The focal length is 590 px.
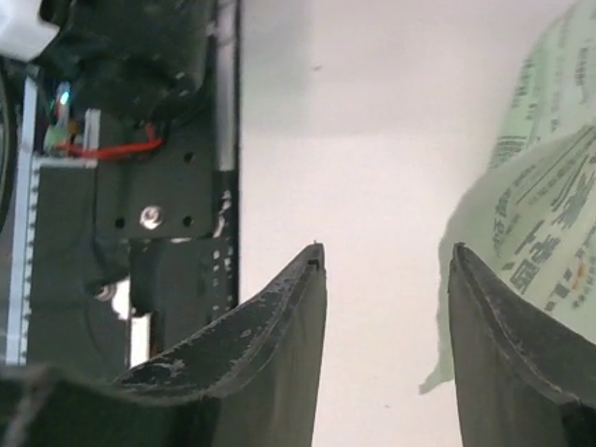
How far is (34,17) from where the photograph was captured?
9.26 inches

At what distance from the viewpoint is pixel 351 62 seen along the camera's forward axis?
1.286ft

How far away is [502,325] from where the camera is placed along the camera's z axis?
0.09 m

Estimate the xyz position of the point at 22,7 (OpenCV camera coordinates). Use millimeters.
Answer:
(-100, -80, 232)

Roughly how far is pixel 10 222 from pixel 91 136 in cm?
7.0

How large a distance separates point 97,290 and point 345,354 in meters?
0.15

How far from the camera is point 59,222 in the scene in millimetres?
385

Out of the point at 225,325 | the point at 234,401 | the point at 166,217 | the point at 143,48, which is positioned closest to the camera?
the point at 234,401

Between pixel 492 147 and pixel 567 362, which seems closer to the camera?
pixel 567 362

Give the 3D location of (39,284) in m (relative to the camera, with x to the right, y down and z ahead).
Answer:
(-0.151, 0.035, 0.382)

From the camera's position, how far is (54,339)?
1.240ft

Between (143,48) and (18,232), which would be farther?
(18,232)

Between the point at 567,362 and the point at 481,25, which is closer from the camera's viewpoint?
the point at 567,362

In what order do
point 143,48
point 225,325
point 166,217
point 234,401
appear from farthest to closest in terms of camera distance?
point 166,217
point 143,48
point 225,325
point 234,401

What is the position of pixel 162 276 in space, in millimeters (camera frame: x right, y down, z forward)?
(-80, 31, 381)

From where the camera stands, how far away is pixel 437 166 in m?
0.38

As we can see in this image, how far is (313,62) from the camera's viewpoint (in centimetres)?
39.3

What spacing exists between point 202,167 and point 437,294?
0.17m

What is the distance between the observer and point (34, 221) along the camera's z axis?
387 millimetres

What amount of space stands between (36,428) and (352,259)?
34.7 centimetres

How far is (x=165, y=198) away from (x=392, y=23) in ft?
0.62

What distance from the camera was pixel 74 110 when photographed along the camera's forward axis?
38.8 centimetres

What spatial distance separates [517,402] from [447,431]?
12.73 inches
